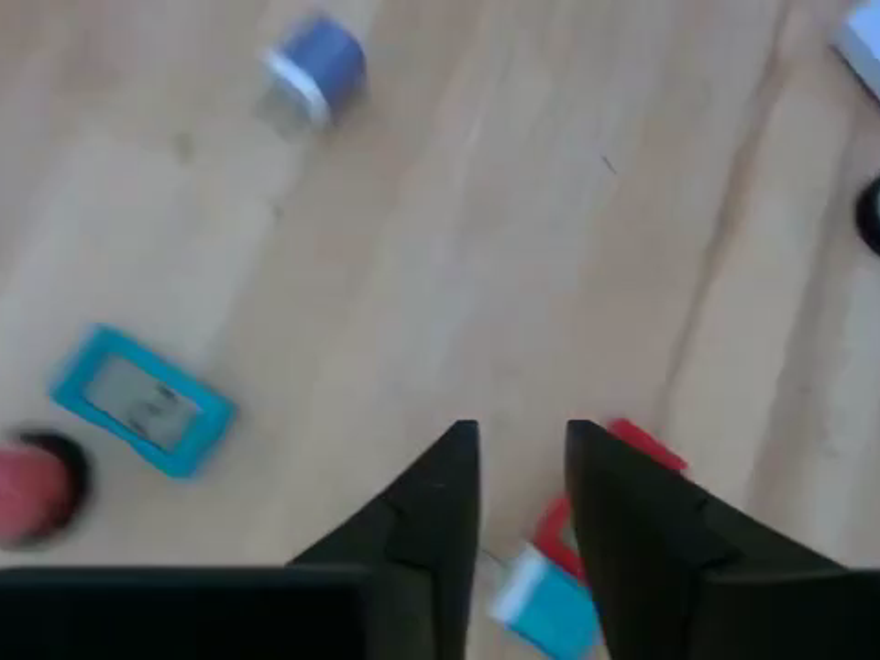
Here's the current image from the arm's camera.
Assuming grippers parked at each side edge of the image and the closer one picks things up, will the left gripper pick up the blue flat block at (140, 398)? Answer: yes
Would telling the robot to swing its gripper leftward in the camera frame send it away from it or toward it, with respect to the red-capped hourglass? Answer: toward it
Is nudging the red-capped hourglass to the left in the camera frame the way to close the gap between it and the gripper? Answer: no
